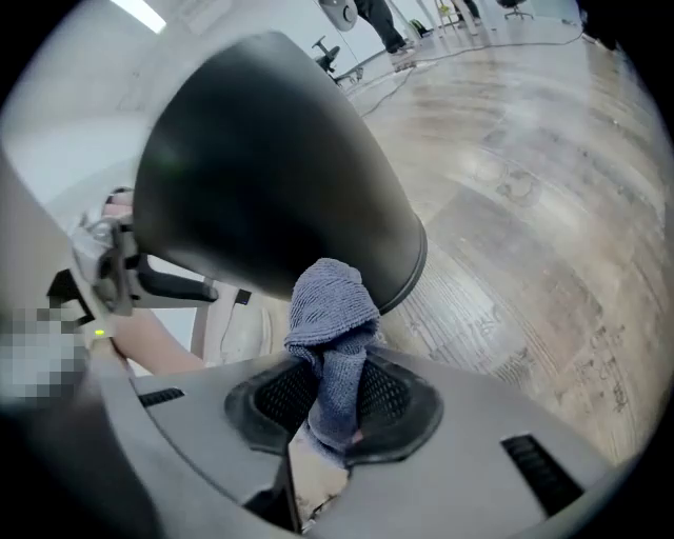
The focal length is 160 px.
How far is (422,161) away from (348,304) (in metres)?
0.321

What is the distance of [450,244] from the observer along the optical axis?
17.9 cm

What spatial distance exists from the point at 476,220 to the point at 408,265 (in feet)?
0.379

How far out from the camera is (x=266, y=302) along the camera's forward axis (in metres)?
0.428

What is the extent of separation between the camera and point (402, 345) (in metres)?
0.184

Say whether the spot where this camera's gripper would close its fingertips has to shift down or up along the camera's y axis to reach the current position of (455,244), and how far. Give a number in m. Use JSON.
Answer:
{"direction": "up", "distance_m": 0.081}

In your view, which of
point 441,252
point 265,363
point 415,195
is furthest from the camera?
point 415,195

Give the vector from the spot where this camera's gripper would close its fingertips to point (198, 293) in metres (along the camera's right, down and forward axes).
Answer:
(-0.147, -0.023, 0.040)

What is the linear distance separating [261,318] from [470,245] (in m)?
0.442

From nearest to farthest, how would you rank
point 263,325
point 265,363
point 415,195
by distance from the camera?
point 265,363 → point 415,195 → point 263,325

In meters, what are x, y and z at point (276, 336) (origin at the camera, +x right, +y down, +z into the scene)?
(-0.139, 0.166, 0.349)

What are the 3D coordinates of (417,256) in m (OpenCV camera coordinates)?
(0.104, -0.013, 0.187)

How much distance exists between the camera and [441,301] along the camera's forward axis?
166mm

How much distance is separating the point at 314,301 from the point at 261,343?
33.6 centimetres

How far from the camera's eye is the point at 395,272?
167mm

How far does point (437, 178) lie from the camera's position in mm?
219

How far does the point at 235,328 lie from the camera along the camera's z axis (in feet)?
1.379

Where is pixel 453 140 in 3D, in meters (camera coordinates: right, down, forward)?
(0.229, -0.244, 0.216)

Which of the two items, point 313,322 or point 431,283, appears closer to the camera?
point 313,322

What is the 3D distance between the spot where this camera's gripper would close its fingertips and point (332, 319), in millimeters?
39

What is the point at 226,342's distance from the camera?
41.8 centimetres

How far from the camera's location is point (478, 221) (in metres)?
0.160

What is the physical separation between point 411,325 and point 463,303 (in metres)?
0.070

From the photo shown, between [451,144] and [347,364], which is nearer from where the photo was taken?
[347,364]

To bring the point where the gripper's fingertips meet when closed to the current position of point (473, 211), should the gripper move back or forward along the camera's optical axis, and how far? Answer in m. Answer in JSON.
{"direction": "forward", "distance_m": 0.062}

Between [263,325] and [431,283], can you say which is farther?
[263,325]

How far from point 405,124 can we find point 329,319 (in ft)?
1.683
